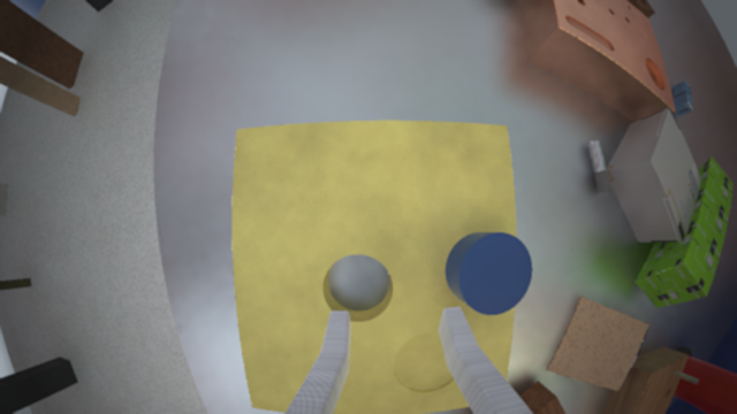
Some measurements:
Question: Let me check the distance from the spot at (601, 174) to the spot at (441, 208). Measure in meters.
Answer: 0.176

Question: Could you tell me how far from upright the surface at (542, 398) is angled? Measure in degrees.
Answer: 1

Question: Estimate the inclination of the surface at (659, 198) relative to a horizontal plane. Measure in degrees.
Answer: 89

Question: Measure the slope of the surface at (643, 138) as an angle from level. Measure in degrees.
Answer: 90

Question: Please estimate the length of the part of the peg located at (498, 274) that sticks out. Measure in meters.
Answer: 0.029

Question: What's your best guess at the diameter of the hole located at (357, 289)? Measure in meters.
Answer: 0.046

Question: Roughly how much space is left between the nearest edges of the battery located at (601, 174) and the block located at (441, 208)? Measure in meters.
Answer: 0.109

